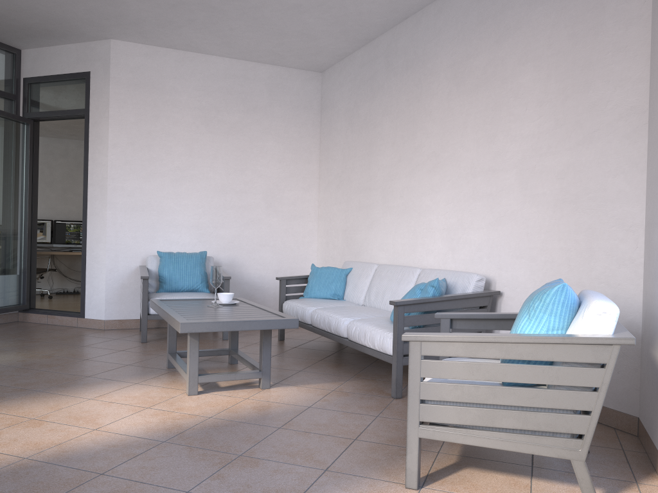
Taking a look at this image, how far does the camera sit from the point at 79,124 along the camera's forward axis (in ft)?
28.2

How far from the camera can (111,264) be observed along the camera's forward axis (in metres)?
5.71

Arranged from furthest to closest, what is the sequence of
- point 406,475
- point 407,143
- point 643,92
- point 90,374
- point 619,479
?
point 407,143
point 90,374
point 643,92
point 619,479
point 406,475

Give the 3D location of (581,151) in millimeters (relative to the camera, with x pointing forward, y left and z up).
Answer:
(3233, -1435, 538)

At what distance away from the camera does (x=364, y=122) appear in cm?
562

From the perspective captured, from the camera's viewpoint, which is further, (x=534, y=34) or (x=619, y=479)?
(x=534, y=34)

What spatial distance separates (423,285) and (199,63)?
3.76m

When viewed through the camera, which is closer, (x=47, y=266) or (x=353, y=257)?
(x=353, y=257)

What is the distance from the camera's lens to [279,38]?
553cm

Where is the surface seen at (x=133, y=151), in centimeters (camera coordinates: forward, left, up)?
(577, 198, 97)

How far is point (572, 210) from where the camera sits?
129 inches

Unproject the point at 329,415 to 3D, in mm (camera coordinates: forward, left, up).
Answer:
(3111, -2, -921)

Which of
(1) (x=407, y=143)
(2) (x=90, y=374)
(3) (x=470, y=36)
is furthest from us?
(1) (x=407, y=143)

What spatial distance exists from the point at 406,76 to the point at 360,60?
95 cm

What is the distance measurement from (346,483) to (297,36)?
4365 millimetres

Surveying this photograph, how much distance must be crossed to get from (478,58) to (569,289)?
2438 millimetres

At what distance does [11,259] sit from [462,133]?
4639 mm

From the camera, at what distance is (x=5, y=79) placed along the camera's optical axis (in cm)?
593

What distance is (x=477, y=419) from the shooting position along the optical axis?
2112 mm

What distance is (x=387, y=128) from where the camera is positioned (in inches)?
206

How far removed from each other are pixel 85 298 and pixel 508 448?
485 centimetres

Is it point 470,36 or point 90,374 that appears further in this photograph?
point 470,36

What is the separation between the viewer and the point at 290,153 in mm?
6470
